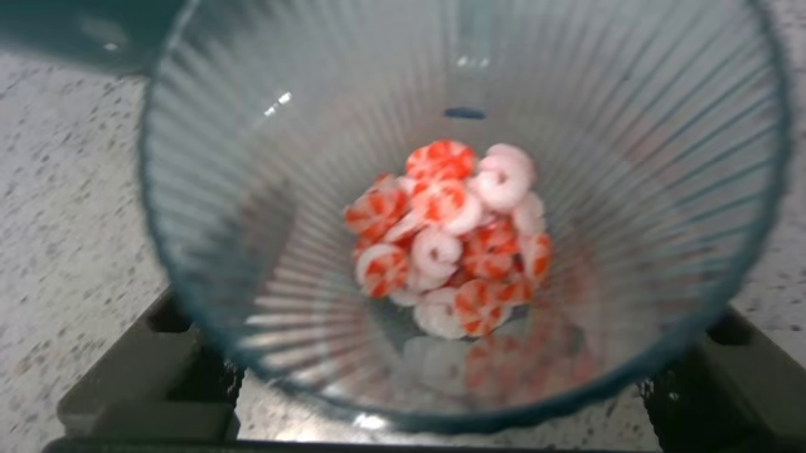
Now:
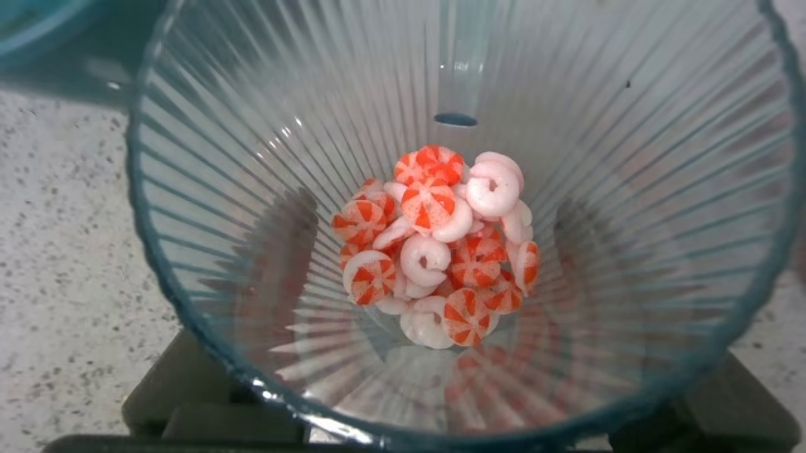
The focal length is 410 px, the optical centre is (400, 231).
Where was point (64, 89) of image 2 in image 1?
[50, 45]
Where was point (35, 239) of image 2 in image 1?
[26, 208]
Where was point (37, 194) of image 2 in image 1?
[28, 162]
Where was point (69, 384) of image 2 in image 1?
[60, 358]
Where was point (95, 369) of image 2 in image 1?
[86, 343]
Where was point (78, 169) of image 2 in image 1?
[70, 136]
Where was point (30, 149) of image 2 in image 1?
[21, 115]
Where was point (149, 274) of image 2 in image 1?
[143, 245]
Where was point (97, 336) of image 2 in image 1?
[89, 309]
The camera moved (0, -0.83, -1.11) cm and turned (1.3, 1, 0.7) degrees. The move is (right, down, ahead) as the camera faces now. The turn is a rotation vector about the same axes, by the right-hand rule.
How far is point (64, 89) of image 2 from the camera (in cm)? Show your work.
Same point in image 1: (50, 45)
Lens distortion: small
Corrected for the turn = (50, 45) rotated by (-1.3, -1, -0.7) degrees = (39, 58)
Parallax in y = 58 - 89 = -31 px
Pixels from centre = 58 - 231 = -173 px
Depth = (focal length · move down - pixels from centre · move ahead) / parallax = (410 · (-0.83) - (-173) · (-1.11)) / (-31) = (-340.3 - 192.03) / (-31) = -532.33 / (-31) = 17.2 cm
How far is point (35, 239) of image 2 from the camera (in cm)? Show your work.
Same point in image 1: (26, 208)
Lens distortion: small
Corrected for the turn = (26, 208) rotated by (-1.3, -1, -0.7) degrees = (13, 222)
Parallax in x = 13 - 35 = -22 px
Pixels from centre = 13 - 400 = -387 px
Depth = (focal length · move right - pixels from centre · move ahead) / parallax = (410 · 0 - (-387) · (-1.11)) / (-22) = (0 - 429.57) / (-22) = -429.57 / (-22) = 19.5 cm
